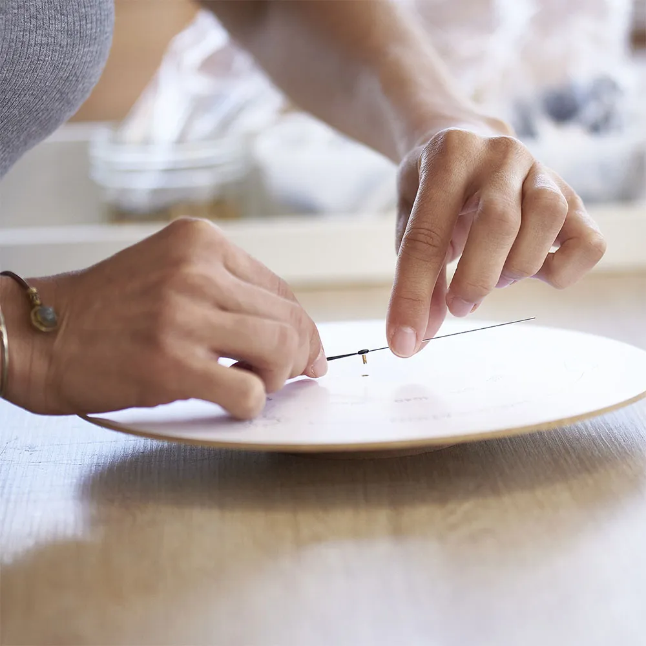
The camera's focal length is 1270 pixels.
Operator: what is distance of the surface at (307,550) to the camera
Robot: About 38 cm.
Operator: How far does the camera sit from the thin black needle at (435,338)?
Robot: About 51 cm.
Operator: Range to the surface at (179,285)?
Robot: About 42 cm.
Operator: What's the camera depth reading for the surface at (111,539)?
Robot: About 40 cm.
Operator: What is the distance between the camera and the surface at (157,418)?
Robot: About 43 cm.
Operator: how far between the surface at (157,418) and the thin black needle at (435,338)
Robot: About 13 cm.
